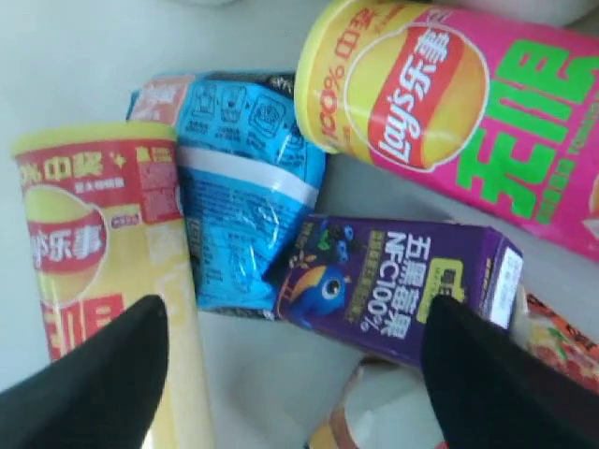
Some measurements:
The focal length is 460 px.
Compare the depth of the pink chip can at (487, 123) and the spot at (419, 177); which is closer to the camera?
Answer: the pink chip can at (487, 123)
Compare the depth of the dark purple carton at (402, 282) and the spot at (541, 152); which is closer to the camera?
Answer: the spot at (541, 152)
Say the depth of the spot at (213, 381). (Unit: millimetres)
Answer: 258 millimetres
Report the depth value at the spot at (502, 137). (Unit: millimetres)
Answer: 135 millimetres
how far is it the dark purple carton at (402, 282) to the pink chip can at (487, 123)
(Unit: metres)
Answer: 0.058 metres
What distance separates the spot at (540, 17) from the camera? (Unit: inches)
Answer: 6.9 inches
